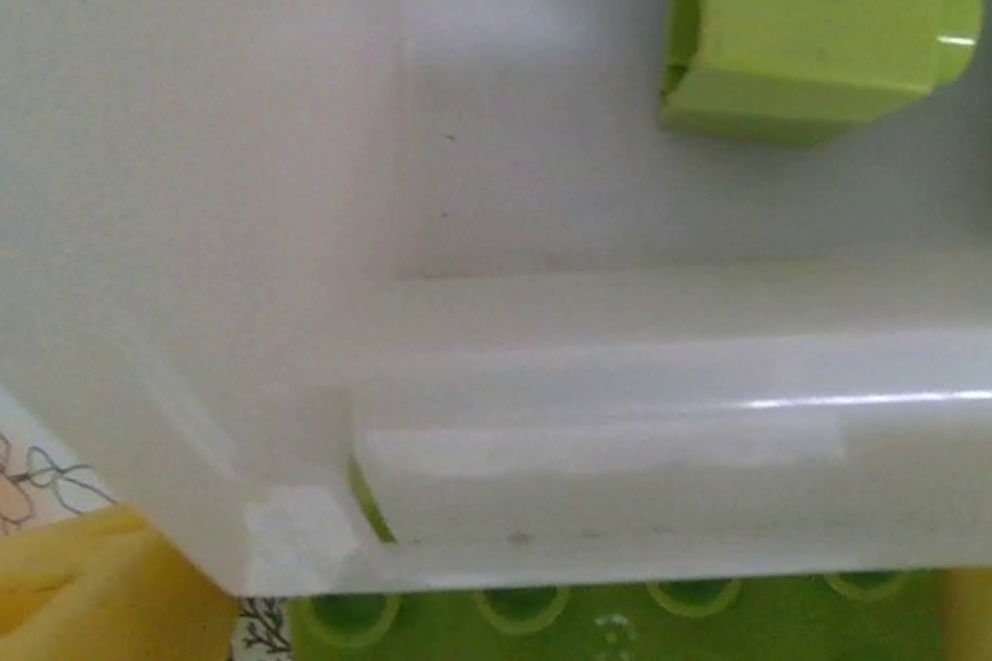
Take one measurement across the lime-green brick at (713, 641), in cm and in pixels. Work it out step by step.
True span ≈ 6.2 cm
Opposite edges: (295, 641), (940, 641)
Apparent span = 940 − 295 = 645 px
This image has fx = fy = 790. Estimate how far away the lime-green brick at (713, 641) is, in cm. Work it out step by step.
Depth = focal length × true span / apparent span = 790 × 6.2 / 645 = 7.6 cm
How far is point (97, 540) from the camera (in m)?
0.076
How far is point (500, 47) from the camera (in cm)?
9.5
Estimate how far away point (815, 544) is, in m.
0.063
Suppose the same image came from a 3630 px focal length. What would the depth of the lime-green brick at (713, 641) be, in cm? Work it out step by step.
Depth = focal length × true span / apparent span = 3630 × 6.2 / 645 = 34.9 cm
